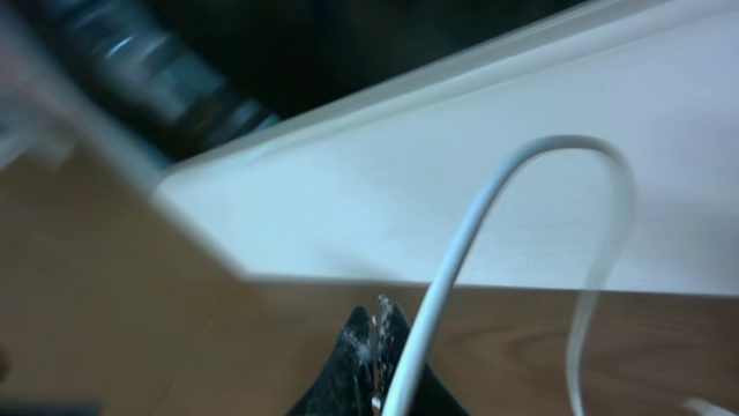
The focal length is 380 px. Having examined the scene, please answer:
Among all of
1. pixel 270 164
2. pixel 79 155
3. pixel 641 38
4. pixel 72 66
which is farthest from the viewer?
pixel 79 155

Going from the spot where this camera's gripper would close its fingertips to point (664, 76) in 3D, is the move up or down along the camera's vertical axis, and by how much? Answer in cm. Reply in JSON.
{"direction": "up", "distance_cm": 14.2}

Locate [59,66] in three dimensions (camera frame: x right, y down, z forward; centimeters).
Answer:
(-62.7, -28.6, 75.9)

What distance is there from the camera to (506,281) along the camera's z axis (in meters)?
0.604

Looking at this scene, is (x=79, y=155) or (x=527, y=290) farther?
(x=79, y=155)

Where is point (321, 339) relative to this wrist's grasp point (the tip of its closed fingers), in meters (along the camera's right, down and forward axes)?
(-0.090, 0.234, 0.664)

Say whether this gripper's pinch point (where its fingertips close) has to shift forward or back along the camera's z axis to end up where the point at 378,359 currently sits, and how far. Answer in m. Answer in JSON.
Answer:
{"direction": "back", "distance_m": 0.024}

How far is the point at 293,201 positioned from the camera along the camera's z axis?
0.696 meters

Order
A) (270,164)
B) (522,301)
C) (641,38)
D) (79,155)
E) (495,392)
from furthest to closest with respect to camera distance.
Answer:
(79,155) > (270,164) > (522,301) > (495,392) > (641,38)

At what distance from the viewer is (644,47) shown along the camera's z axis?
29.8 centimetres

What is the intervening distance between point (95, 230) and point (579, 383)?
0.968m

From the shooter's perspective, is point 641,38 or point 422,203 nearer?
point 641,38

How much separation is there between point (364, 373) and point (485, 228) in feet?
1.623

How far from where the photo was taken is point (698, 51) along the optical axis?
0.286m

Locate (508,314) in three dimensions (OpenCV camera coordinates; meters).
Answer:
(0.220, 0.168, 0.577)

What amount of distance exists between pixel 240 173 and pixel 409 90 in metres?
0.403

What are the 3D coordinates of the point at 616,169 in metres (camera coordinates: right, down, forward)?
(0.258, -0.038, 0.384)

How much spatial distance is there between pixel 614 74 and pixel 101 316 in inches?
40.57

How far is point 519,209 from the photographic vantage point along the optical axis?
1.570 feet

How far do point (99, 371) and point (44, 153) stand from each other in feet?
1.612

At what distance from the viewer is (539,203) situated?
1.502 feet

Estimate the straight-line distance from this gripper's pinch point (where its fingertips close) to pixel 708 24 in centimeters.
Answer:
35.1

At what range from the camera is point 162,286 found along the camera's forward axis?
937 mm

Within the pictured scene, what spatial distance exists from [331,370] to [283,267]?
0.925m

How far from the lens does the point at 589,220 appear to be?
0.445 meters

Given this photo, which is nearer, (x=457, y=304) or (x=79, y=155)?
(x=457, y=304)

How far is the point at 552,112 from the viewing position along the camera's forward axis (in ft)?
1.209
